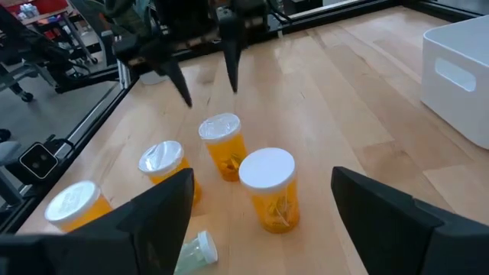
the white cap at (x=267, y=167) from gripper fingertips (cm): 9
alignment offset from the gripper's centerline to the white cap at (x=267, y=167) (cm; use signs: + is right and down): (1, 4)
